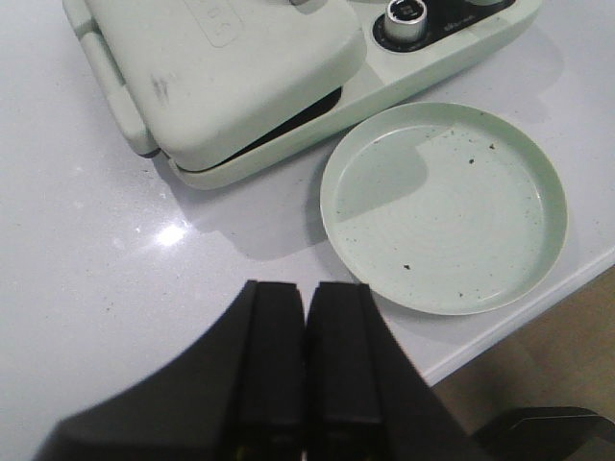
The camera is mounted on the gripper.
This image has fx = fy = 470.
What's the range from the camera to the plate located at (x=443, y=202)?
37.7 cm
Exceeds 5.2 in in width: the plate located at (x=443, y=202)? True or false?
True
